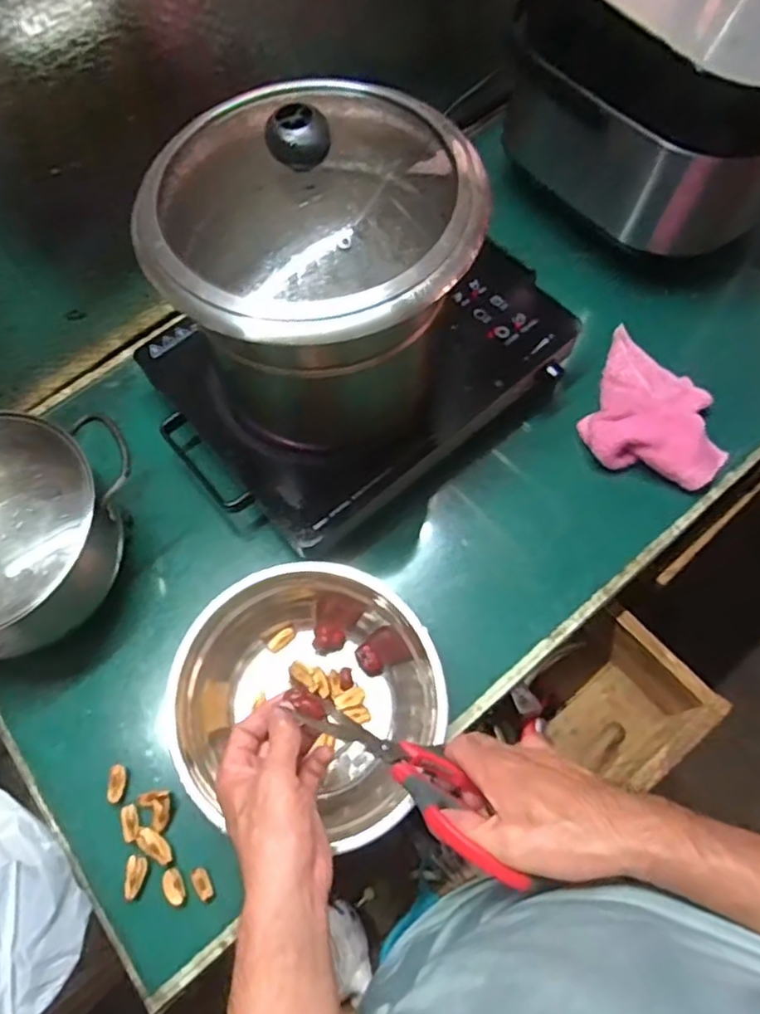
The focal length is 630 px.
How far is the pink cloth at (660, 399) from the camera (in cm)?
66.7
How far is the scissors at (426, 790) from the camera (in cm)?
43.6
